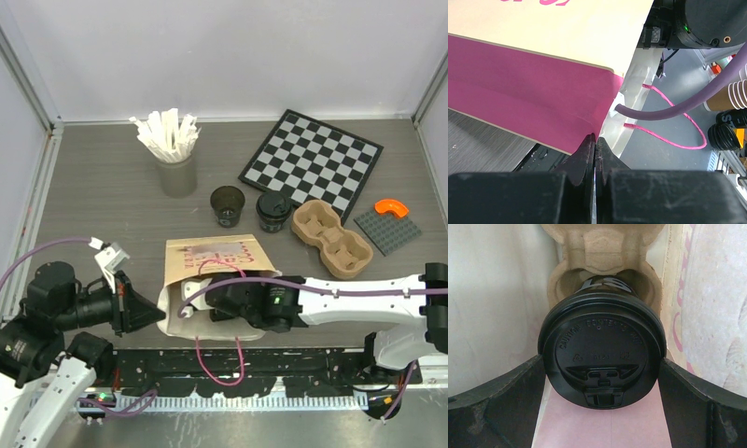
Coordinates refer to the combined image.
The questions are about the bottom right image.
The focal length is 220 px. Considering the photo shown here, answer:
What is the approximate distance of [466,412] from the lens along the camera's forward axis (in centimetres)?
6.5

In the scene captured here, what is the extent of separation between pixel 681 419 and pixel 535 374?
0.081 meters

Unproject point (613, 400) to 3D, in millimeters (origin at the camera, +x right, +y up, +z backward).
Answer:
(11, -44, -147)

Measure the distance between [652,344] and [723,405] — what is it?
0.222ft

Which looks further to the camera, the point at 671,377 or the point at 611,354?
the point at 611,354

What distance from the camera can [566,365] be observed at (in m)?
0.142

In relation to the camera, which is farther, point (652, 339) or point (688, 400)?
point (652, 339)

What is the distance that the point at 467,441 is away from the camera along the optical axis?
66 mm

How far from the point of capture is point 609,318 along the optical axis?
12.6 centimetres

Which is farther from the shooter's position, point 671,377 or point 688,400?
point 671,377

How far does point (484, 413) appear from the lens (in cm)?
7.4

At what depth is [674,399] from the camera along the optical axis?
0.111m

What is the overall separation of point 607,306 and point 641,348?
1.31 inches

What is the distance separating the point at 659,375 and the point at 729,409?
3.05 inches

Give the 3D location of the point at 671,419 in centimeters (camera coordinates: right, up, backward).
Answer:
(4.0, -4.6, -11.7)

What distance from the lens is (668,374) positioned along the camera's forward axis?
0.392ft

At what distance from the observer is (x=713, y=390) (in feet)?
0.282
